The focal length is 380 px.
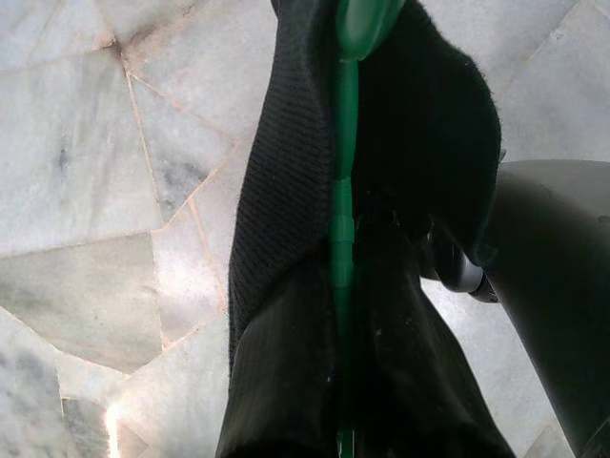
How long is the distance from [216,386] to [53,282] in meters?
0.364

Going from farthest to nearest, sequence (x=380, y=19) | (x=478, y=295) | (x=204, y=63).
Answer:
(x=204, y=63) > (x=478, y=295) > (x=380, y=19)

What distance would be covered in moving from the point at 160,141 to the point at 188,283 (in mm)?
251

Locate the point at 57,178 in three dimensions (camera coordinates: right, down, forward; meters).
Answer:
(-0.444, -0.093, 0.684)

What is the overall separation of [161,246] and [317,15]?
2.175ft

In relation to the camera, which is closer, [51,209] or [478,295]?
[478,295]

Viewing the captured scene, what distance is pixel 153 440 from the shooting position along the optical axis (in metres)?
0.736

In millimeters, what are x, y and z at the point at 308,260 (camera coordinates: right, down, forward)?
(1, 5, 69)

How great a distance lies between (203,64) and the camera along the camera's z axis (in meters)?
0.611

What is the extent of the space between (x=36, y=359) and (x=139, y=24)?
25.99 inches

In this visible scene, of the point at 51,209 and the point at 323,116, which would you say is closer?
the point at 323,116

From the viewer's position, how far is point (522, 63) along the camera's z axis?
0.559 m

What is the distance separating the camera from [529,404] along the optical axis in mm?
617

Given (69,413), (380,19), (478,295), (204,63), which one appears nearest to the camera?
(380,19)

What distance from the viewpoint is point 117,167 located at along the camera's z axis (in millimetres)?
665

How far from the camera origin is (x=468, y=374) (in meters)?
0.060

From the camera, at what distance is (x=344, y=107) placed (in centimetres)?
6.9

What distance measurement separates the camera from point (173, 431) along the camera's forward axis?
0.728 m

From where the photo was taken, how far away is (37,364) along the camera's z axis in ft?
2.461

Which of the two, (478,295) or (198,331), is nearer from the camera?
(478,295)

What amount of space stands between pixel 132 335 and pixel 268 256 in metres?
0.734

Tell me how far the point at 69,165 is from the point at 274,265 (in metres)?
0.745

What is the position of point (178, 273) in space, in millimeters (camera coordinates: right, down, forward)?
(-221, 76, 676)
